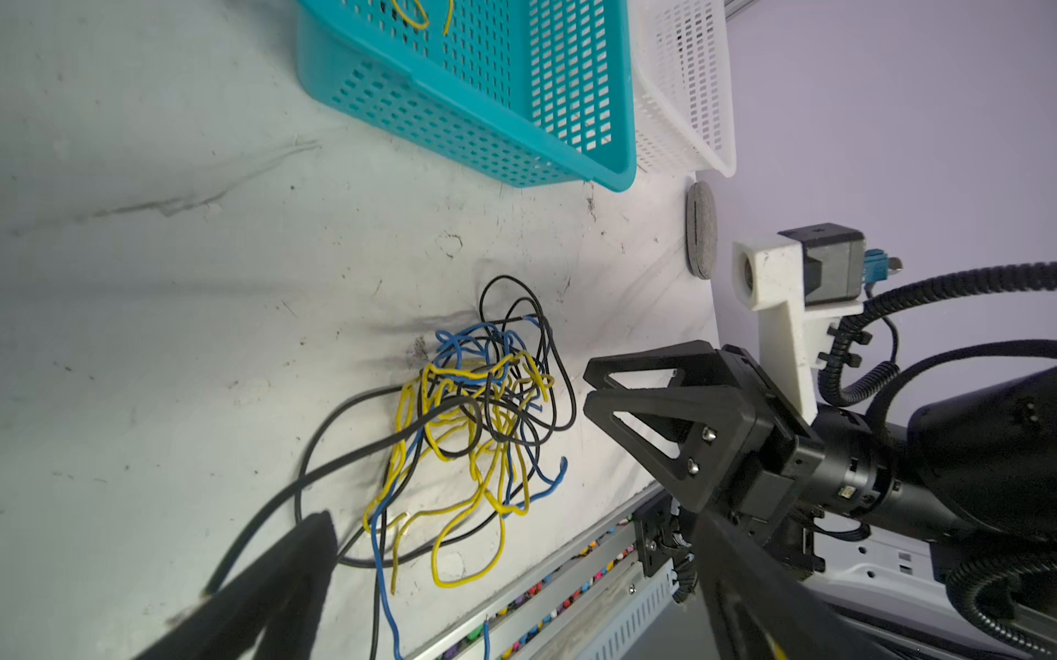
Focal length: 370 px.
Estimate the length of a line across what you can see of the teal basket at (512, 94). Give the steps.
True span ≈ 24.1 cm
Edges: (311, 95), (632, 95)
Apparent span = 632 - 311 = 321 px
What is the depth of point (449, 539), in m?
0.272
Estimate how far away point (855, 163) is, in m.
0.580
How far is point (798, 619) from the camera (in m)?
0.063
